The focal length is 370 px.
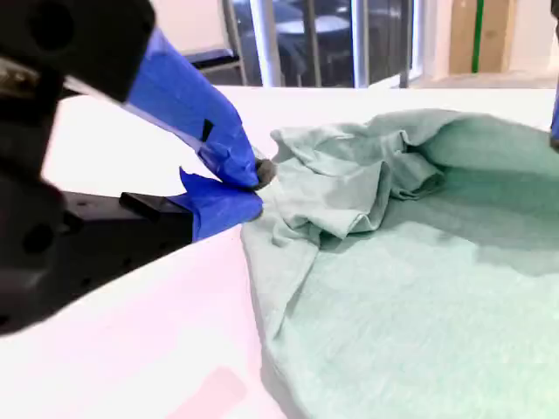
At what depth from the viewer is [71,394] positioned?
0.549ft

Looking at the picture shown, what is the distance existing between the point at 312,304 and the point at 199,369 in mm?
64

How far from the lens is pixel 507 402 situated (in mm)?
147

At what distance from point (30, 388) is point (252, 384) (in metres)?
0.100

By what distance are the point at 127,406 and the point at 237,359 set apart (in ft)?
0.155

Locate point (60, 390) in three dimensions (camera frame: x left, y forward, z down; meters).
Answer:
(0.104, 0.169, 0.091)

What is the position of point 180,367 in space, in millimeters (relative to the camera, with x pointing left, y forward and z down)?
(54, 175, 83)

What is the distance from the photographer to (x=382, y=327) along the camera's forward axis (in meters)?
0.184

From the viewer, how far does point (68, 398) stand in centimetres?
16.5

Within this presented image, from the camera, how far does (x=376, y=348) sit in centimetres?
17.4

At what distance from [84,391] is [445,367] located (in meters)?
0.156

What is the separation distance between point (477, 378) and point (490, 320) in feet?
0.120

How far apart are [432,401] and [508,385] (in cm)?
3.2

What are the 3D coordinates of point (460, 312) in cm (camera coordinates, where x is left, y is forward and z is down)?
(-8.0, 18.9, 6.1)

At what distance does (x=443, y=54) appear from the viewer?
8.785ft

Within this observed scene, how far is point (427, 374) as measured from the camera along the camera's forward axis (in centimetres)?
16.0

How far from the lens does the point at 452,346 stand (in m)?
0.172

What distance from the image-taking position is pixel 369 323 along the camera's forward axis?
0.614ft
